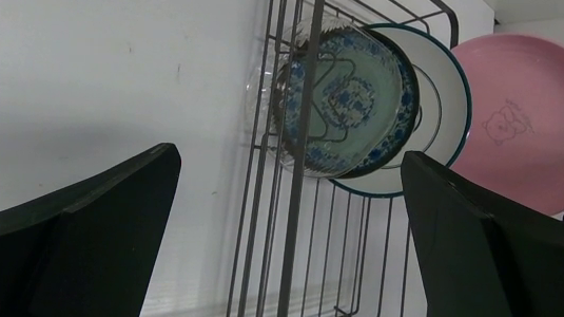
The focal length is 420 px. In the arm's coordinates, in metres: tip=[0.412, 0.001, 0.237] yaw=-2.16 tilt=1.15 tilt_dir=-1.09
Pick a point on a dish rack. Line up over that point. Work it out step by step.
Dish rack: pixel (327, 285)
Going straight down, the gripper lands at: (75, 140)
Error right in the image ~ 0.290 m
Error up in the image ~ -0.182 m
Image right, in the arm's axes = (cos(yaw), sin(yaw)) = (cos(-2.16), sin(-2.16)) = (-0.556, -0.831)
Image up, in the arm's axes = (-sin(yaw), cos(yaw)) = (0.831, -0.556)
Move = error right * image right + error up * image up = 0.290 * (-0.556, -0.831) + (-0.182) * (0.831, -0.556) = (-0.312, -0.140) m
New position = tip + move = (0.412, 0.001) + (-0.312, -0.140) = (0.100, -0.139) m
Distance to move = sqrt((-0.312)**2 + (-0.140)**2) = 0.342 m
Lined up to begin with (within 0.02 m)? 0.342 >= 0.02, so no
